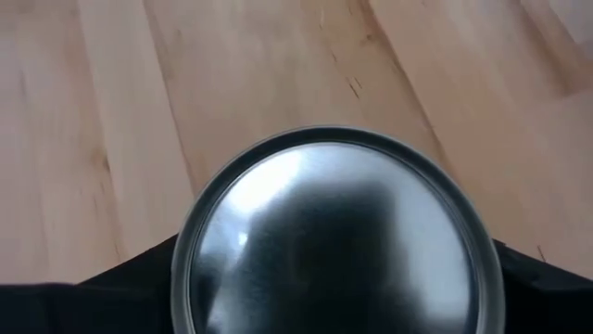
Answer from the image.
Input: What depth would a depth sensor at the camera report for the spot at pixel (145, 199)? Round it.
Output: approximately 0.17 meters
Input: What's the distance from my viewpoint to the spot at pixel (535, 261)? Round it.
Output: approximately 0.07 meters
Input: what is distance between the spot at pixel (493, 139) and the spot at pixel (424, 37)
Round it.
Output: approximately 0.07 meters
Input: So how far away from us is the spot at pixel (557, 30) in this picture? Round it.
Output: approximately 0.17 meters
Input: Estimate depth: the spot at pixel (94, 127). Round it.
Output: approximately 0.19 meters
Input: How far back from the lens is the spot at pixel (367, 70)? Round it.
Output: approximately 0.18 meters
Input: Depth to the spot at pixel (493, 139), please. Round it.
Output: approximately 0.16 meters
